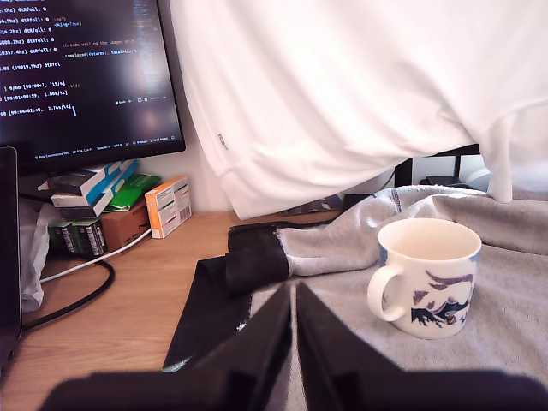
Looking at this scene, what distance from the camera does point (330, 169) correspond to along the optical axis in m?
0.492

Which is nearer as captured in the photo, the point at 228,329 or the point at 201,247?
the point at 228,329

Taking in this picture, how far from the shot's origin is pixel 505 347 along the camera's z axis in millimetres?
304

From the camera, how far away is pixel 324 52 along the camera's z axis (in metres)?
0.439

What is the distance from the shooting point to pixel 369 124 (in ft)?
1.490

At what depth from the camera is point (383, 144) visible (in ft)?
1.504

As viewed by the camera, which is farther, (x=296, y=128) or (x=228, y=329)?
(x=296, y=128)

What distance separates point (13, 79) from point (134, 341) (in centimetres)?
34.5

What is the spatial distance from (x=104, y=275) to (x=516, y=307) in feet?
1.485

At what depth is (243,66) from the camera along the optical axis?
47.1 centimetres

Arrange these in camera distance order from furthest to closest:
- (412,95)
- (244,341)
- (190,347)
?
(412,95), (190,347), (244,341)

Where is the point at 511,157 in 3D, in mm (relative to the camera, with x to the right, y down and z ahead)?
(265, -53, 440)

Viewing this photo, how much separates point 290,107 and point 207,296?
245mm

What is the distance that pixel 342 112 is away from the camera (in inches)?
17.92

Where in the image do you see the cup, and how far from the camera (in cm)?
(429, 277), 30.2 cm

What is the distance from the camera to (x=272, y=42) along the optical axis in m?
0.449

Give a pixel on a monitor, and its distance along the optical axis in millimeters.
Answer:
[82,76], 488 millimeters

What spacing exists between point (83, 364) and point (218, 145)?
0.301 meters

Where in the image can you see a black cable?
(80,301)

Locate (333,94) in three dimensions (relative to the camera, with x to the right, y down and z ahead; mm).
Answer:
(66, -128, 452)
